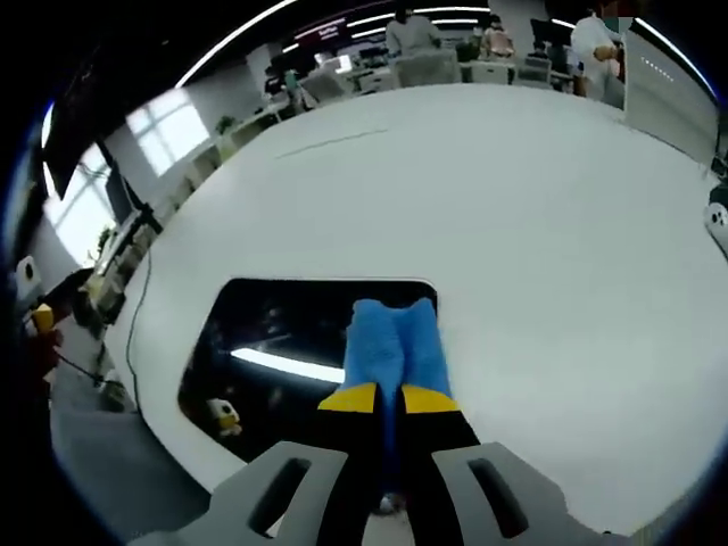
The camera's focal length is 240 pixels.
**What's farther from the viewpoint: the surface at column 173, row 270 or the surface at column 216, row 265?**
The surface at column 173, row 270.

**depth from camera for the surface at column 418, row 328**
122 mm.

**Depth estimate for the surface at column 414, row 184, please.**
259 mm.

**Depth ordering question: the surface at column 198, row 270 in front of the surface at column 397, row 381 relative to the camera?**
No.

**what depth is the surface at column 233, row 431 at**
128 mm.

